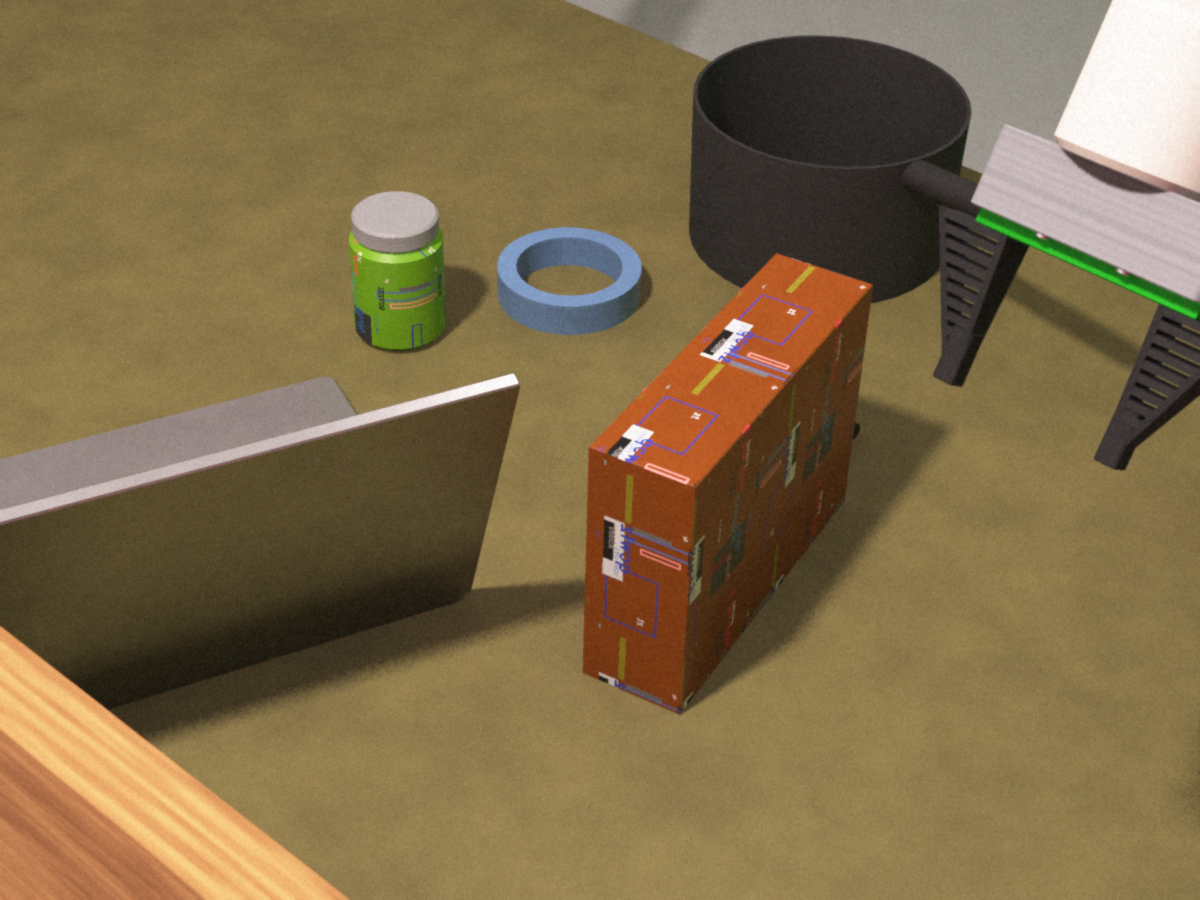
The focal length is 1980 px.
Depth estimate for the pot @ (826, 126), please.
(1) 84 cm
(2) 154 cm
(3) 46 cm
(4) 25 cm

2

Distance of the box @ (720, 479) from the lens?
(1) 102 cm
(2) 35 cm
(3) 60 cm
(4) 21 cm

1

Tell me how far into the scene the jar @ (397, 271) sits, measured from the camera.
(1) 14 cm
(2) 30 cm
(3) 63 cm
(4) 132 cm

4

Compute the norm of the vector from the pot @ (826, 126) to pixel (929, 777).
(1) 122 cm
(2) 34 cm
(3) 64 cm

3

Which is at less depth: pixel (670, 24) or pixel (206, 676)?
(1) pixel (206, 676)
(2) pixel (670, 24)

1

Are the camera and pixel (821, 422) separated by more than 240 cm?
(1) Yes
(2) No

2

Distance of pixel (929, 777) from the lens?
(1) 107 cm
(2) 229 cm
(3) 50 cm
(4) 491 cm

1

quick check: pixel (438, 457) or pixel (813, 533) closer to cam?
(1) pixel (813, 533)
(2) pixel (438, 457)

2

